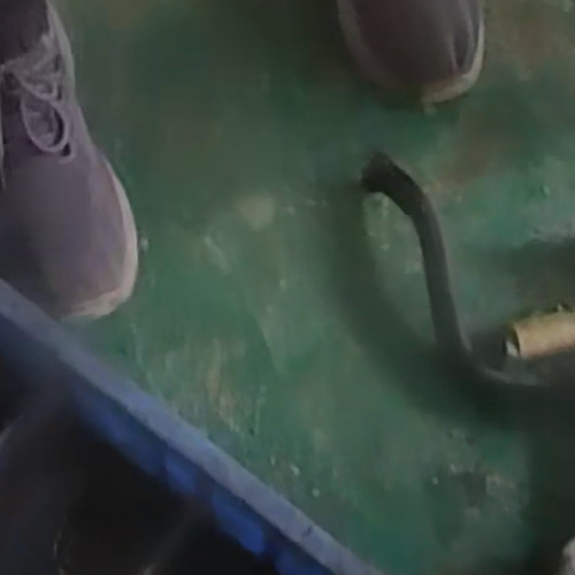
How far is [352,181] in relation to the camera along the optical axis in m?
0.623

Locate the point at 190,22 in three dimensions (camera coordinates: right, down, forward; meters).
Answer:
(-0.074, -0.200, 0.699)

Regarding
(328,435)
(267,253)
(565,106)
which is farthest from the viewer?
(565,106)

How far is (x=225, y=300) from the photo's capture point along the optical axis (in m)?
0.572

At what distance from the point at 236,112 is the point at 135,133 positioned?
7.6 cm

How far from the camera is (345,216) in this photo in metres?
0.616

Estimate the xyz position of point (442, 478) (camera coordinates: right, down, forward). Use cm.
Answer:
(9.2, 11.4, 52.9)

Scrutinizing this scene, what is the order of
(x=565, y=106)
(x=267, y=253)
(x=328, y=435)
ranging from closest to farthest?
1. (x=328, y=435)
2. (x=267, y=253)
3. (x=565, y=106)

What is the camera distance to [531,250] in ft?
1.999

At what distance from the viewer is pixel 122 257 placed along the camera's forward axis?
553 millimetres

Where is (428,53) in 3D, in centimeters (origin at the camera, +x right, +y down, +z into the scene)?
(9.4, -15.6, 62.2)

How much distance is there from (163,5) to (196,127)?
11.8 centimetres

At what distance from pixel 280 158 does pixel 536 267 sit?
7.44 inches

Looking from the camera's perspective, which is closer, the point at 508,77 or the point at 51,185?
the point at 51,185

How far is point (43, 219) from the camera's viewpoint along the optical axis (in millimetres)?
542

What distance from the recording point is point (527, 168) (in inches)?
25.12

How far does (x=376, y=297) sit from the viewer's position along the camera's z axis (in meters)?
0.586

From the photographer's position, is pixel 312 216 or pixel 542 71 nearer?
pixel 312 216

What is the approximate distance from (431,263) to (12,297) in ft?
0.859

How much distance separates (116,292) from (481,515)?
255 millimetres

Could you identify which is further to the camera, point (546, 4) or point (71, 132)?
point (546, 4)

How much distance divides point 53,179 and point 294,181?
0.168 metres

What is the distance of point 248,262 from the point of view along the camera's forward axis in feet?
1.926
